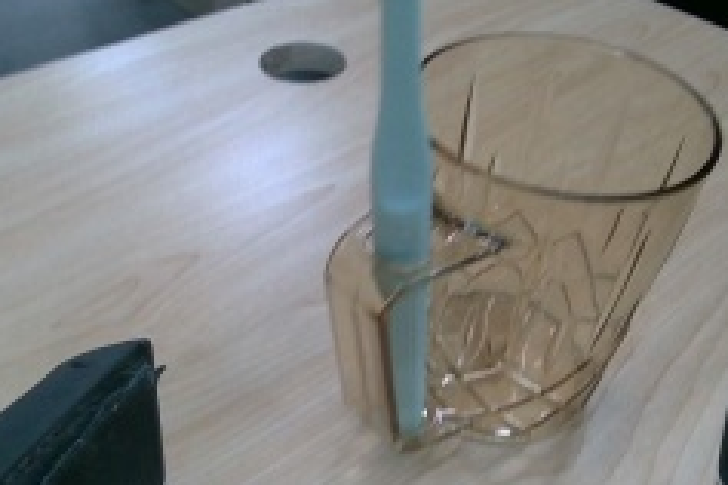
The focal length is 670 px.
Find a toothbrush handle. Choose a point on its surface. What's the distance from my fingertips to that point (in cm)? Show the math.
Where the fingertips would meet: at (425, 375), depth ≈ 11.4 cm
Toothbrush handle: at (403, 194), depth ≈ 12.9 cm
Forward = object depth − fingertip depth = 12.9 − 11.4 = 1.5 cm
Right of the fingertips ≈ -0.3 cm
Down from the fingertips ≈ -3.4 cm
Distance = √(forward² + right² + down²) = √(1.5² + (-0.3)² + (-3.4)²) = 3.7 cm
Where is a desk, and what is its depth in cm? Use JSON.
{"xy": [26, 240], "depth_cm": 27.3}
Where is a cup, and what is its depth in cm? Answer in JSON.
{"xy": [575, 253], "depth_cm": 15.0}
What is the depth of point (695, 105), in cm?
17.2
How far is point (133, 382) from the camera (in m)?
0.086
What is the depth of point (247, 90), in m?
0.361
